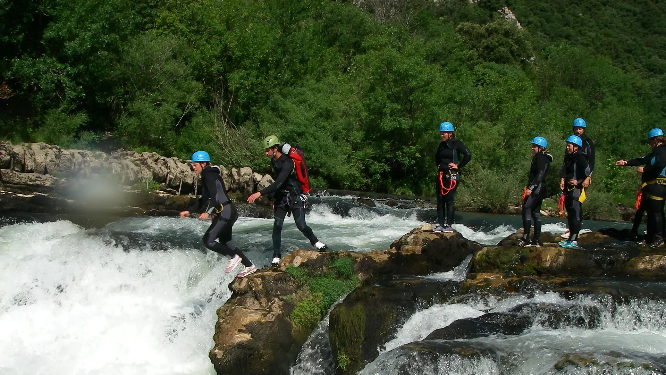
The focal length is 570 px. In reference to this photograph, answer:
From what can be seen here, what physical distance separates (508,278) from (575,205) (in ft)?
7.30

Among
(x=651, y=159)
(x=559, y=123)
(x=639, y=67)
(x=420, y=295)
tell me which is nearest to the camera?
(x=420, y=295)

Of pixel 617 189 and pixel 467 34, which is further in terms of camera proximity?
pixel 467 34

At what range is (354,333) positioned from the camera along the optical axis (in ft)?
23.5

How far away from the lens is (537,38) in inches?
3130

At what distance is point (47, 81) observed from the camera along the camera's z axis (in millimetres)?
23500

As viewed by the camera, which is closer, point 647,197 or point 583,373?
point 583,373

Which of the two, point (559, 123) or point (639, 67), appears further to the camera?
point (639, 67)

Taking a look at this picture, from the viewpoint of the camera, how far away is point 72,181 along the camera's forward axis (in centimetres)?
1728

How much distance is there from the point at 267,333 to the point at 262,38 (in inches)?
1044

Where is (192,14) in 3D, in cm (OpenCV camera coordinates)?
(-816, -1000, 3300)

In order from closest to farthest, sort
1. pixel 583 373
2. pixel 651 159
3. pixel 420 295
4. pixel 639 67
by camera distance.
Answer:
1. pixel 583 373
2. pixel 420 295
3. pixel 651 159
4. pixel 639 67

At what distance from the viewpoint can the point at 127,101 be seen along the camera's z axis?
27.6 metres

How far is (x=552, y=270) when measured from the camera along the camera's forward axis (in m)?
8.80

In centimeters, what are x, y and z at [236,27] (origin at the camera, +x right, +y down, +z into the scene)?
(-549, -908, 3244)

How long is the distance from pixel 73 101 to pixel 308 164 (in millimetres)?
11115

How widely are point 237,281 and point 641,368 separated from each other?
5223mm

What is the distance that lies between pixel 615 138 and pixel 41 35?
3158cm

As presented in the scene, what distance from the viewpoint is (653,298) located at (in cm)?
696

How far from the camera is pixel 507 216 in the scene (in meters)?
20.0

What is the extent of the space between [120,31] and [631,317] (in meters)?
25.9

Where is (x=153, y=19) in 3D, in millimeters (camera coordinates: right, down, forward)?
(-10428, -9733, 33062)

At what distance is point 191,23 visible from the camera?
32.8 metres
